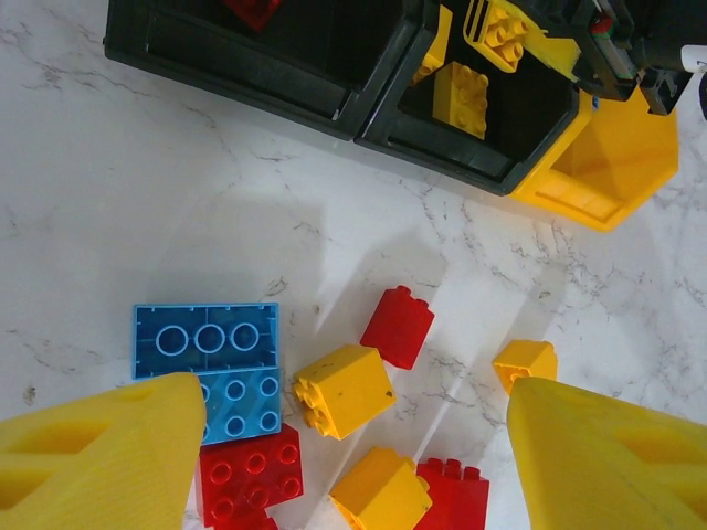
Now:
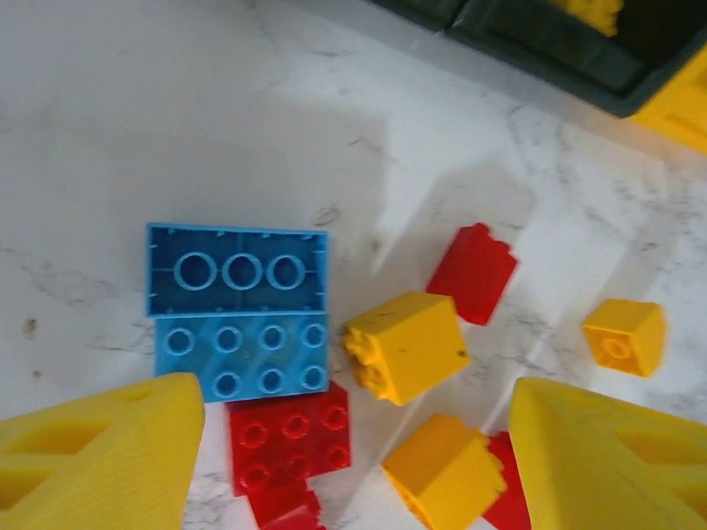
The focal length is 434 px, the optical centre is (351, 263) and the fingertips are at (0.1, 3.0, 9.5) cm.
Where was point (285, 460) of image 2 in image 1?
[247, 493]
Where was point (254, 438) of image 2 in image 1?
[221, 475]
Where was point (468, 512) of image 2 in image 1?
[402, 526]
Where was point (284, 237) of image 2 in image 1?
[242, 309]
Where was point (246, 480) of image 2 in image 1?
[215, 512]
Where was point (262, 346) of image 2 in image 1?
[227, 397]
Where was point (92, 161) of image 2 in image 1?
[86, 257]
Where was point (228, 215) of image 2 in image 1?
[197, 294]
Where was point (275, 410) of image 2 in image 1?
[238, 450]
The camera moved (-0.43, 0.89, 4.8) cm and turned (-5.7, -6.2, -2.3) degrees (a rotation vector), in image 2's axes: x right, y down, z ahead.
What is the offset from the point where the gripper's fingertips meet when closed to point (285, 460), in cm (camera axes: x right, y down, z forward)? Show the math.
Same point in image 1: (247, 493)
Lens distortion: small
Without the rotation = (247, 493) rotated by (5.7, 6.2, 2.3) degrees = (291, 433)
Disparity in y = 433 - 460 = -27 px
Pixels from centre = 433 - 263 = 170 px
Depth = (focal length * move down - pixels from centre * move ahead) / disparity = (434 * 0.89 - 170 * 4.8) / (-27) = (386.26 - 816) / (-27) = -429.74 / (-27) = 15.9 cm
Right of the camera = (x - centre x) * depth / focal length = (285 - 351) * 15.9 / 434 = -2.4 cm
Down from the camera = (y - centre y) * depth / focal length = (460 - 263) * 15.9 / 434 = 7.2 cm
Offset = (right, down, depth) - fingertips = (-2.4, 7.2, 15.9) - (0.1, 3.0, 9.5) = (-2.5, 4.2, 6.4) cm
Between the fingers? no
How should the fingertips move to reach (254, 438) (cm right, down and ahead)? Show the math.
Same point in image 1: (221, 475)
Lens distortion: small
Without the rotation = (221, 475) rotated by (5.7, 6.2, 2.3) degrees = (268, 415)
Disparity in y = 415 - 438 = -23 px
Pixels from centre = 415 - 263 = 152 px
Depth = (focal length * move down - pixels from centre * move ahead) / disparity = (434 * 0.89 - 152 * 4.8) / (-23) = (386.26 - 729.6) / (-23) = -343.34 / (-23) = 14.9 cm
Right of the camera = (x - centre x) * depth / focal length = (254 - 351) * 14.9 / 434 = -3.3 cm
Down from the camera = (y - centre y) * depth / focal length = (438 - 263) * 14.9 / 434 = 6.0 cm
Offset = (right, down, depth) - fingertips = (-3.3, 6.0, 14.9) - (0.1, 3.0, 9.5) = (-3.4, 3.0, 5.4) cm
Between the fingers? no
